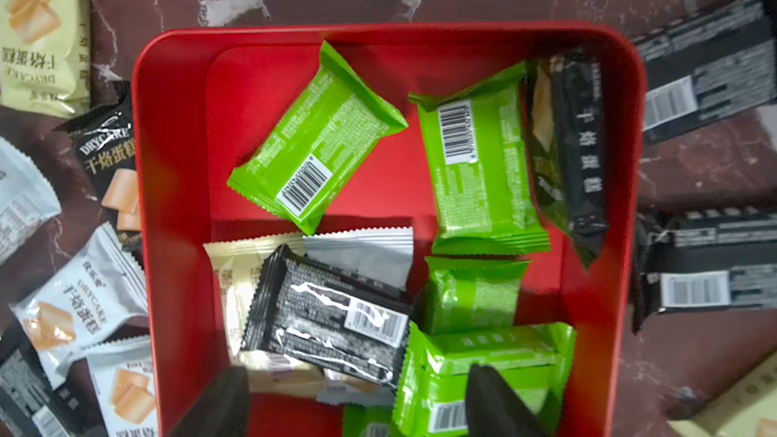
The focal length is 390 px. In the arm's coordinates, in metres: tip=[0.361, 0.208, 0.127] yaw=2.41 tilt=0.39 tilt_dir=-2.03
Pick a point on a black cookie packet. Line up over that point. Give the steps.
Black cookie packet: at (328, 314)
Going straight down, the gripper lands at: (379, 250)
Gap right in the image ≈ -0.023 m
Gap up in the image ≈ -0.024 m
Image right, in the arm's axes = (cos(yaw), sin(yaw)) = (cos(2.41), sin(2.41)) = (-0.744, 0.668)
Image up, in the arm's axes = (-sin(yaw), cos(yaw)) = (-0.668, -0.744)
Move = gap right × image right + gap up × image up = -0.023 × (-0.744, 0.668) + (-0.024) × (-0.668, -0.744) = (0.033, 0.002) m
Target = tip + move = (0.361, 0.208) + (0.033, 0.002) = (0.394, 0.210) m
Length of the move = √(0.033² + 0.002²) = 0.033 m
Lined up before the move (within 0.02 m)? 0.033 ≥ 0.02, so no
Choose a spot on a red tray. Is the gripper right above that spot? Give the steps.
Red tray: at (147, 182)
Going straight down, the gripper lands at: (379, 250)
Gap right in the image ≈ -0.093 m
Gap up in the image ≈ 0.038 m
Image right, in the arm's axes = (cos(yaw), sin(yaw)) = (cos(2.41), sin(2.41)) = (-0.744, 0.668)
Image up, in the arm's axes = (-sin(yaw), cos(yaw)) = (-0.668, -0.744)
Move = gap right × image right + gap up × image up = -0.093 × (-0.744, 0.668) + 0.038 × (-0.668, -0.744) = (0.044, -0.090) m
Target = tip + move = (0.361, 0.208) + (0.044, -0.090) = (0.405, 0.118) m
Length of the move = √(0.044² + (-0.090)²) = 0.100 m
Lined up (within 0.02 m)? 0.100 ≥ 0.02, so no
